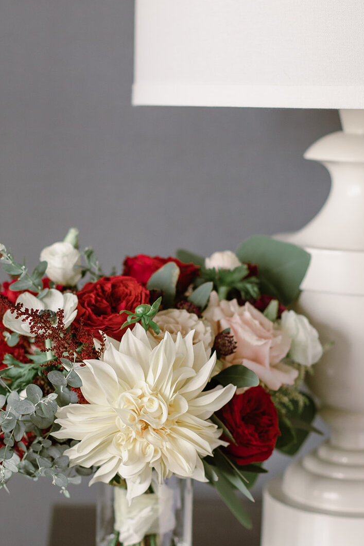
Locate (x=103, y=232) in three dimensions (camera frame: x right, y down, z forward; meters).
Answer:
(-0.11, -0.06, 1.10)

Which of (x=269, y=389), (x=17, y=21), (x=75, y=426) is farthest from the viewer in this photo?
(x=17, y=21)

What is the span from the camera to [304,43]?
0.64 metres

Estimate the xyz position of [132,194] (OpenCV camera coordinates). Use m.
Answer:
(-0.07, -0.11, 1.09)

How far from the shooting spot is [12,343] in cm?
67

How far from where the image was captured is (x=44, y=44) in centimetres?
106

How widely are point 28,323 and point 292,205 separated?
562 mm

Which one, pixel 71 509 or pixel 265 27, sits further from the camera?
pixel 71 509

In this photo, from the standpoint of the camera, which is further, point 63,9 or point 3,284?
point 63,9

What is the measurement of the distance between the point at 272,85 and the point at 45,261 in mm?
264

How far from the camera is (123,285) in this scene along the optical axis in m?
0.68

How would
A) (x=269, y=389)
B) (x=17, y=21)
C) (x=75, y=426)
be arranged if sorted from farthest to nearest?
1. (x=17, y=21)
2. (x=269, y=389)
3. (x=75, y=426)

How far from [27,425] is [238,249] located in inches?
14.2

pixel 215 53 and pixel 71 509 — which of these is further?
pixel 71 509

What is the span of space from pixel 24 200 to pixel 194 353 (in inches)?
20.7

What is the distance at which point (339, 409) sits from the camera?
0.87 m

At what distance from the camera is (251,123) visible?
1.09 m

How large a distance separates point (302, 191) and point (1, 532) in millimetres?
684

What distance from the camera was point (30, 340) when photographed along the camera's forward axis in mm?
693

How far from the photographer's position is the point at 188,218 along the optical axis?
1105 millimetres

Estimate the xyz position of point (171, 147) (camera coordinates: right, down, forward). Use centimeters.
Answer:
(-1, -18, 109)

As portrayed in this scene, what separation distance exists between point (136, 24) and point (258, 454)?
1.47 ft

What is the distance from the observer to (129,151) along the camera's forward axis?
1.09m
